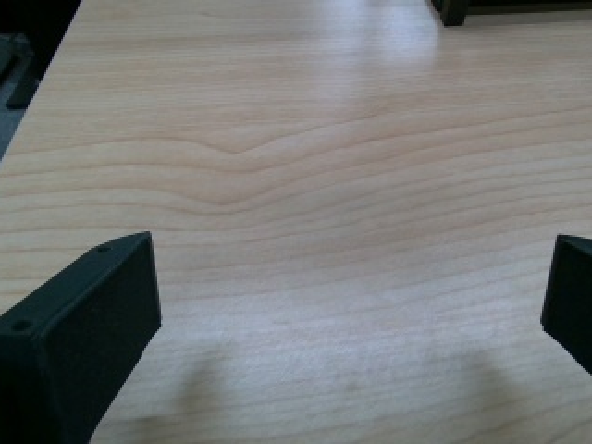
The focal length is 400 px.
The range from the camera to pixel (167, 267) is 5.1 inches.
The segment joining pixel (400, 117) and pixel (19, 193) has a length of 5.9 inches.
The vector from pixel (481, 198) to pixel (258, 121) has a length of 3.6 inches.
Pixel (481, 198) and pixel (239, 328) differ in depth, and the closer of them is pixel (239, 328).
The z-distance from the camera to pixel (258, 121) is 6.6 inches.
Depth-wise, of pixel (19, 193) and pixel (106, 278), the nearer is pixel (106, 278).
